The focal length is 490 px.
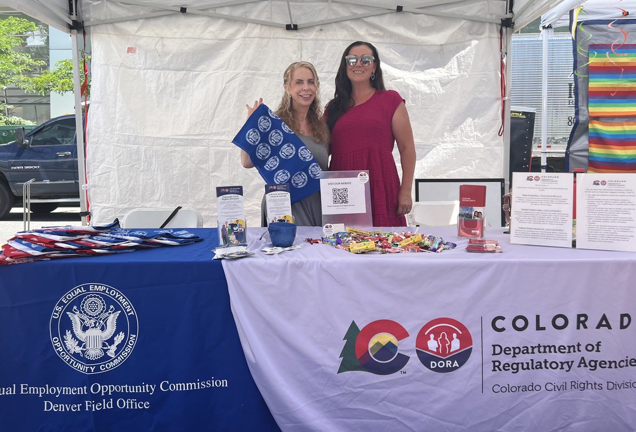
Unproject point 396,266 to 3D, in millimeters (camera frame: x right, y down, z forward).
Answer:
(251, 161, 1585)

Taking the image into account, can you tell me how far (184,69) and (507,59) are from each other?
242cm

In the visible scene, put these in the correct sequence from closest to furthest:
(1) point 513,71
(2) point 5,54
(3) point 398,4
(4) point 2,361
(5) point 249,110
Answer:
1. (4) point 2,361
2. (5) point 249,110
3. (3) point 398,4
4. (1) point 513,71
5. (2) point 5,54

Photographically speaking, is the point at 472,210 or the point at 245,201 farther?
the point at 245,201

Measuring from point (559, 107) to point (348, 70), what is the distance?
4.43m

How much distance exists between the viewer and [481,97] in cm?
375

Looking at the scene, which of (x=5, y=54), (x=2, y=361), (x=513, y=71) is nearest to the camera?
(x=2, y=361)

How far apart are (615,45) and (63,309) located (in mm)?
3491

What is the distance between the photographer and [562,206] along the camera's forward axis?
5.72 feet

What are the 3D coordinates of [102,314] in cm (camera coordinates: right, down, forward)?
(-69, 32, 158)

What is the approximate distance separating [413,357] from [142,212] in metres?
2.04

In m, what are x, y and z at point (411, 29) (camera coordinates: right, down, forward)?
(0.70, -1.40, 3.70)

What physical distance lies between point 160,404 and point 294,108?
154cm

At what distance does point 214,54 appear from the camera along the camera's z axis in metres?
3.74

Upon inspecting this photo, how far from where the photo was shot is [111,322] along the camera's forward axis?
158cm

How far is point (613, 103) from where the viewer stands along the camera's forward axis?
323 cm

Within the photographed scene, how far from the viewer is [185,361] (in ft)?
5.23

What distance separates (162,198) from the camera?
3.79 meters

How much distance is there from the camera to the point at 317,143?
8.15 feet

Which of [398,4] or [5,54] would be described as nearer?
[398,4]

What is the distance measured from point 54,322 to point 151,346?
0.31 m

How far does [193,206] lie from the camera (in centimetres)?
384

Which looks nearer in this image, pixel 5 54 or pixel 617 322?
pixel 617 322
